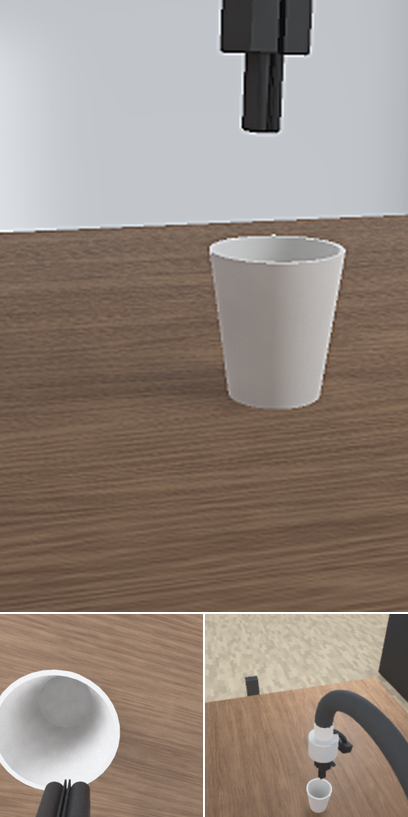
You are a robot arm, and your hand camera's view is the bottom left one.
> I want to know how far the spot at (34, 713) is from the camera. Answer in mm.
I'd estimate 227mm.
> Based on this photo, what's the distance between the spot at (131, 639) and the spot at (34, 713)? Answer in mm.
Looks like 106mm.
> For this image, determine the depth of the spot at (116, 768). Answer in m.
Roughly 0.269m from the viewpoint.
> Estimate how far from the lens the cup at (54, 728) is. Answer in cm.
The depth is 24.1cm.
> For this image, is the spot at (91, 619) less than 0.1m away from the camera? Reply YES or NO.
NO
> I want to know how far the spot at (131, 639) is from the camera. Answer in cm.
23.4cm from the camera.
